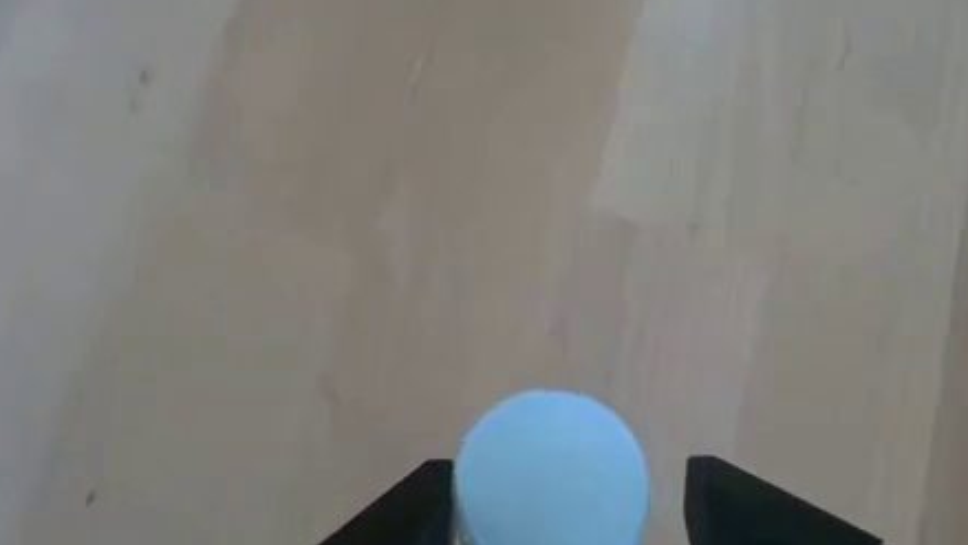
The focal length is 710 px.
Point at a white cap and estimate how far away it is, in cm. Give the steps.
Location: (550, 464)
Endpoints: (455, 495), (649, 495)
Size in the image = 649 − 455 = 194 px
Actual size ≈ 2.5 cm
Distance from the camera = focal length × actual size ÷ size in the image = 710 × 2.5 ÷ 194 = 9.1 cm
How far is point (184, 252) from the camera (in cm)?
15.7
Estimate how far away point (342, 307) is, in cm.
15.8
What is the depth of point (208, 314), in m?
0.155
